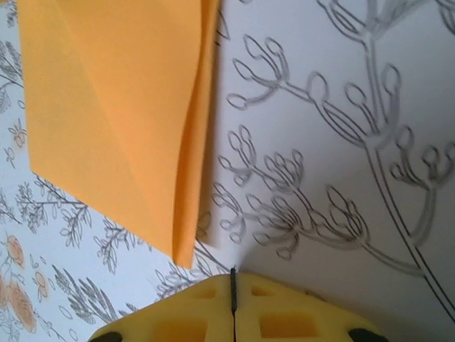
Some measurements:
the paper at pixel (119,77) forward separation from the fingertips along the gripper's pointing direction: 3 centimeters.
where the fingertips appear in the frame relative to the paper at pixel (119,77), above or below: Below.
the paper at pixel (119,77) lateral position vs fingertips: Left by 3 centimeters.
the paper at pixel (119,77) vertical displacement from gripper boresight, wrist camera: Up by 5 centimeters.
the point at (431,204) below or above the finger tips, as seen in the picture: Above.
